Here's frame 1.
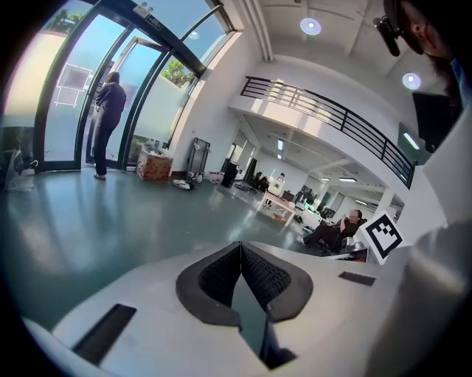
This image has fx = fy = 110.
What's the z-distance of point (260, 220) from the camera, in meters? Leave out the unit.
2.49
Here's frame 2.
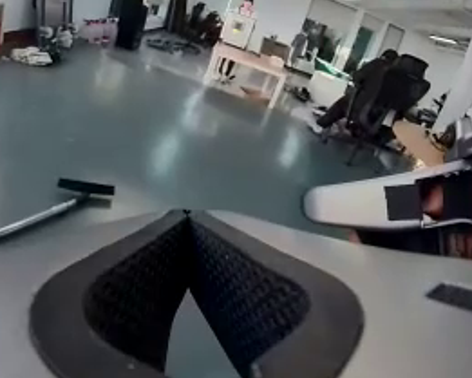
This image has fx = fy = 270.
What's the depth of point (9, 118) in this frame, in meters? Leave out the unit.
1.27
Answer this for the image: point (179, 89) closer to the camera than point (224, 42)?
yep
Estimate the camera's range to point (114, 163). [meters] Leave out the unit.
1.43
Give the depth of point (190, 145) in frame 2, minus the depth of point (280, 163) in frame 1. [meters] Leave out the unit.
-4.45
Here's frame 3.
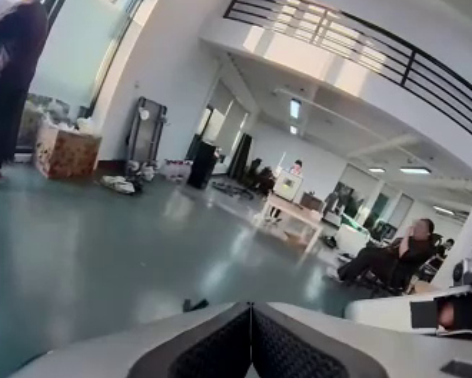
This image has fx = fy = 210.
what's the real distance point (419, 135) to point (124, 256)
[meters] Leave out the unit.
3.78
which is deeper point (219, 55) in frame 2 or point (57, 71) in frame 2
point (219, 55) in frame 2
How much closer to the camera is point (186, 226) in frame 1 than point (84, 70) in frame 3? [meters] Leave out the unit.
0.82
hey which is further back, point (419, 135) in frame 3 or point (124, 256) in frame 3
point (419, 135) in frame 3
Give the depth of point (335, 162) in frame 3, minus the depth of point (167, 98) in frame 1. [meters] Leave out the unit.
4.75
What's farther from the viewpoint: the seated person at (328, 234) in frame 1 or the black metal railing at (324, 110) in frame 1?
black metal railing
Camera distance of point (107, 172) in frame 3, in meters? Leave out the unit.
2.66
